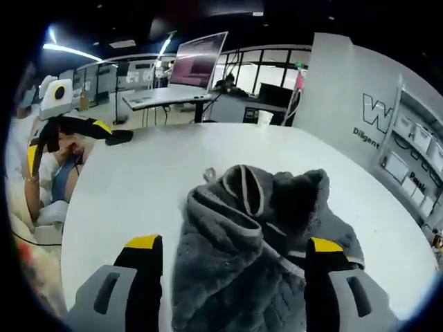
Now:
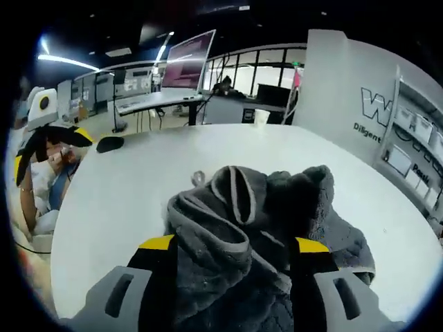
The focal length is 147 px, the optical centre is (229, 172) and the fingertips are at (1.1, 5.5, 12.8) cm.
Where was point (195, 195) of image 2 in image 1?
[210, 189]
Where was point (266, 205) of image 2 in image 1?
[272, 200]
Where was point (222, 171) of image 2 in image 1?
[233, 169]
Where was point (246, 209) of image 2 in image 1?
[256, 203]
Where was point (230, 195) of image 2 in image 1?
[241, 190]
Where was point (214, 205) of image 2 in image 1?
[226, 199]
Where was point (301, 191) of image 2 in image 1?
[302, 190]
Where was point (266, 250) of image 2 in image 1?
[271, 238]
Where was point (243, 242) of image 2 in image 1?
[258, 229]
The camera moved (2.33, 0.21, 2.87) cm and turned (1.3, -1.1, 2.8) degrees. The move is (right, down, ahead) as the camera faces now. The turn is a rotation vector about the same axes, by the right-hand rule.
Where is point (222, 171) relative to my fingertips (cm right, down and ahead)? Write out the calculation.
In image 1: (233, 169)
Lens distortion: small
Without the rotation = (233, 169) rotated by (-1.3, 1.1, -2.8) degrees = (236, 172)
Shift in x = 236 − 222 = 14 px
Pixels from centre = 236 − 229 = 7 px
Depth = (focal length × move right − pixels from centre × move ahead) ÷ shift = (147 × 2.33 − 7 × 2.87) ÷ 14 = (342.51 − 20.09) ÷ 14 = 322.42 ÷ 14 = 23.0 cm
Right of the camera = (x − centre x) × depth ÷ focal length = (222 − 229) × 23.0 ÷ 147 = -1.1 cm
Down from the camera = (y − centre y) × depth ÷ focal length = (171 − 172) × 23.0 ÷ 147 = -0.2 cm
Offset = (right, down, depth) − fingertips = (-1.1, -0.2, 23.0) − (1.1, 5.5, 12.8) = (-2.2, -5.7, 10.2) cm
Between the fingers? no
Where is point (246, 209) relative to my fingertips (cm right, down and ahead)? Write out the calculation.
In image 1: (256, 203)
Lens distortion: small
Without the rotation = (256, 203) rotated by (-1.3, 1.1, -2.8) degrees = (261, 205)
Shift in x = 261 − 246 = 15 px
Pixels from centre = 261 − 229 = 32 px
Depth = (focal length × move right − pixels from centre × move ahead) ÷ shift = (147 × 2.33 − 32 × 2.87) ÷ 15 = (342.51 − 91.84) ÷ 15 = 250.67 ÷ 15 = 16.7 cm
Right of the camera ≈ 2.0 cm
Down from the camera ≈ 4.4 cm
Offset = (right, down, depth) − fingertips = (2.0, 4.4, 16.7) − (1.1, 5.5, 12.8) = (0.9, -1.1, 3.9) cm
Between the fingers? no
